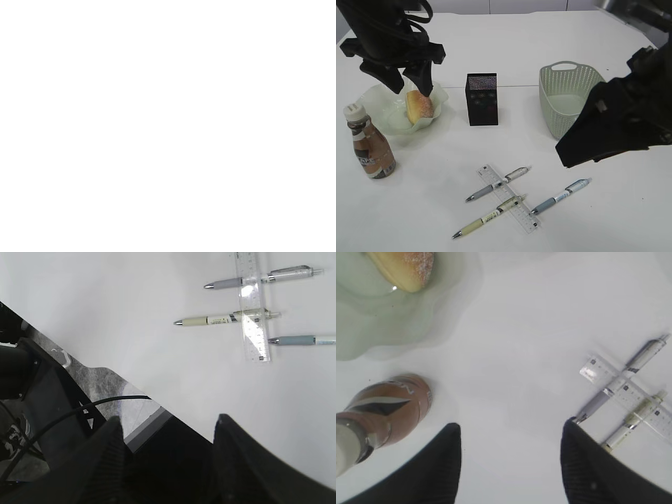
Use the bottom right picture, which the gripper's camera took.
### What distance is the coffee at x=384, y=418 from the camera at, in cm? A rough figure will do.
21

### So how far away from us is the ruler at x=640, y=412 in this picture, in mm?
325

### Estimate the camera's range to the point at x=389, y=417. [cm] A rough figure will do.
22

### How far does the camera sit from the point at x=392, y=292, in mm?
299

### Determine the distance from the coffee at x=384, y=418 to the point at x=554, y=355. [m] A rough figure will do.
0.19

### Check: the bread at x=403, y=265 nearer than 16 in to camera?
yes

